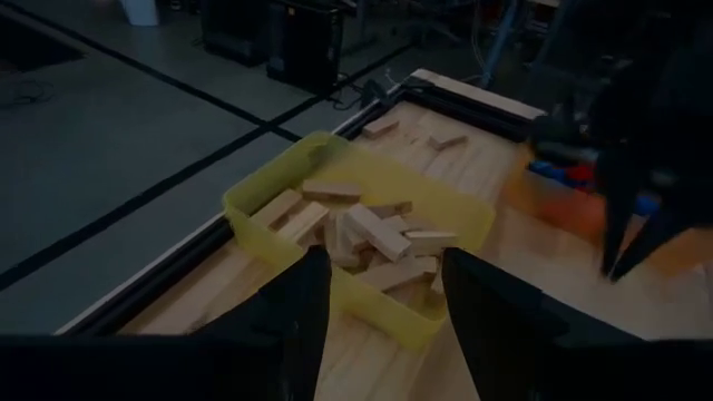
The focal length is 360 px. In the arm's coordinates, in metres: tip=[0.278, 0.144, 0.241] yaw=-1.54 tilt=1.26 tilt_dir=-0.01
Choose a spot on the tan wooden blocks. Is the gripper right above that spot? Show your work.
Tan wooden blocks: pixel (368, 235)
Where the gripper would land: below the image
Offset right in the image ≈ 0.021 m
Offset up in the image ≈ 0.203 m
Image right, in the arm's axes = (cos(yaw), sin(yaw)) = (cos(-1.54), sin(-1.54)) = (0.031, -1.000)
Image up, in the arm's axes = (-sin(yaw), cos(yaw)) = (1.000, 0.031)
Move = offset right * image right + offset up * image up = 0.021 * (0.031, -1.000) + 0.203 * (1.000, 0.031) = (0.204, -0.015) m
Goal = tip + move = (0.278, 0.144) + (0.204, -0.015) = (0.482, 0.129) m
Length of the move = sqrt(0.204^2 + (-0.015)^2) = 0.205 m
Lined up (within 0.02 m)? 0.205 >= 0.02, so no
